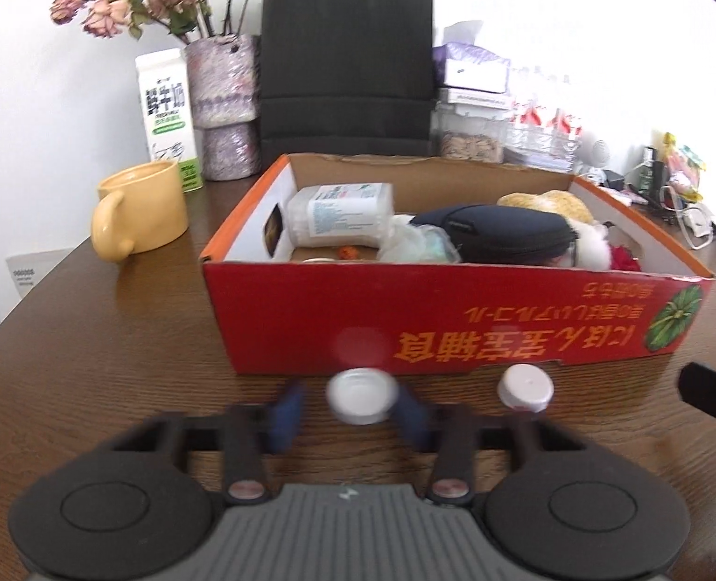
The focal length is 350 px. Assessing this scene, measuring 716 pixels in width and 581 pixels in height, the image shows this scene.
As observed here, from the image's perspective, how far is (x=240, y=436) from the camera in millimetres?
77

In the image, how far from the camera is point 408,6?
36.8cm

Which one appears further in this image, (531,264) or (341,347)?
(531,264)

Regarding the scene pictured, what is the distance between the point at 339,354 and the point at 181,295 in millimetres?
150

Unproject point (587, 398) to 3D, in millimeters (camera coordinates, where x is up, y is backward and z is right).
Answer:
(-61, -162, 133)

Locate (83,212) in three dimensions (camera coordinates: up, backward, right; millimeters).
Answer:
(195, -628, -653)

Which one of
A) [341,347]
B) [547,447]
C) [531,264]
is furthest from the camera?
[531,264]

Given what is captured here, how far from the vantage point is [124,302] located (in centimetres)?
23.5

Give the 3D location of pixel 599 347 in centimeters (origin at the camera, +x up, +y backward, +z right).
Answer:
(-3.3, -17.3, 14.7)

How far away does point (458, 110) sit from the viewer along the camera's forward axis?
1.431 feet

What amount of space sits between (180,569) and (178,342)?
0.189m

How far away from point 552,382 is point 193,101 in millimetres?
555

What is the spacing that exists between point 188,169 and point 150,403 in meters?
0.414

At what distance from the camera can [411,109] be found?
0.453 meters

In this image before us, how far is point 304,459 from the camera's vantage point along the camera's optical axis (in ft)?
0.453

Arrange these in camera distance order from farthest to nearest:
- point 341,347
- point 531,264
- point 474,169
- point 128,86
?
1. point 128,86
2. point 474,169
3. point 531,264
4. point 341,347

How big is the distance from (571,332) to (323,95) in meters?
0.450

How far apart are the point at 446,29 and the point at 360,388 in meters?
0.591

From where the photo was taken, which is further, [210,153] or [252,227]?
[210,153]

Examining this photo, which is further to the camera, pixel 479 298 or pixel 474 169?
pixel 474 169

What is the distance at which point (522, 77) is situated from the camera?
19.18 inches

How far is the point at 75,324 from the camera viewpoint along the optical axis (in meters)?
0.209

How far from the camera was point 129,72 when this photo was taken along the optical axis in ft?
1.550
